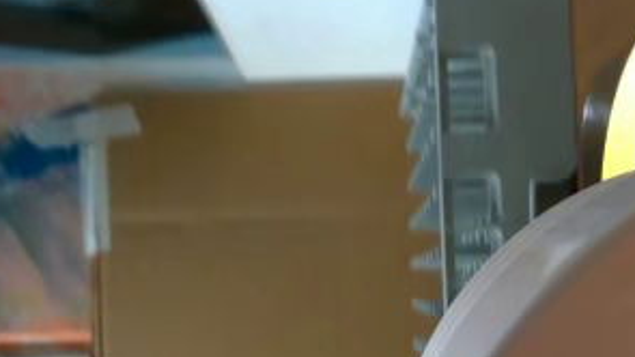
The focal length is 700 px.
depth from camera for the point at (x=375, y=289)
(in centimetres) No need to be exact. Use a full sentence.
From where the picture was taken, the point at (x=375, y=289) is about 112 centimetres away.
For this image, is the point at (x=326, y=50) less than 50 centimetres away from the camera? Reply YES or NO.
NO
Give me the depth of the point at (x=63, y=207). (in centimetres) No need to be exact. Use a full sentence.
Seen from the camera, the point at (x=63, y=207) lies at a depth of 120 centimetres.
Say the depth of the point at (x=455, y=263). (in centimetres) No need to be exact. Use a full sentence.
The point at (x=455, y=263) is at a depth of 50 centimetres.
